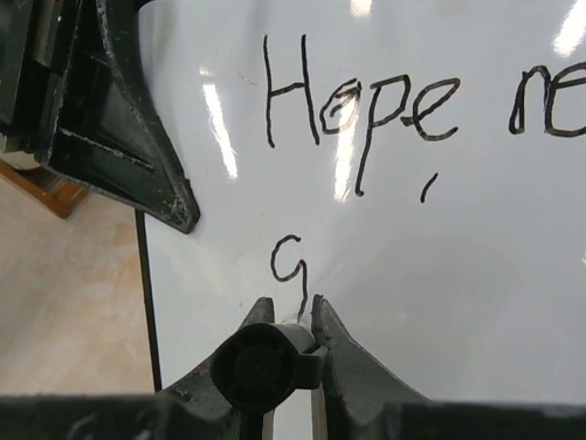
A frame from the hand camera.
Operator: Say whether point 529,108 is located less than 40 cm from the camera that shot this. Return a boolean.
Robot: True
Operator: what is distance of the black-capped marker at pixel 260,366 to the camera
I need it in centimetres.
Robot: About 8.4 cm
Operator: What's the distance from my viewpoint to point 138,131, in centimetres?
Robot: About 23.3 cm
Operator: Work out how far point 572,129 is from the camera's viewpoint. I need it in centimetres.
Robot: About 16.4 cm
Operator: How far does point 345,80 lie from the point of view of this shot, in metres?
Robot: About 0.196 m
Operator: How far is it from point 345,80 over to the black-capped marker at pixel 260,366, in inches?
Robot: About 5.7 in
